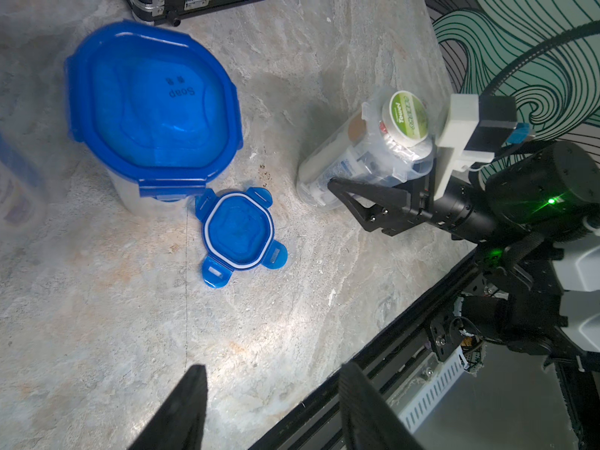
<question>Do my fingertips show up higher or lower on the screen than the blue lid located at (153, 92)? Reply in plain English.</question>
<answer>The fingertips are lower in the picture.</answer>
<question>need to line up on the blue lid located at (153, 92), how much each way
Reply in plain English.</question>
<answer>Depth aside, aligning with the blue lid located at (153, 92) needs a move of 0.062 m left and 0.088 m up.</answer>
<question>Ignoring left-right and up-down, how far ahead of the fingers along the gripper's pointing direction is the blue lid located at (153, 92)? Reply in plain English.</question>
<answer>The blue lid located at (153, 92) lies ahead of the gripper tips, along the gripper axis, by 0.087 m.</answer>
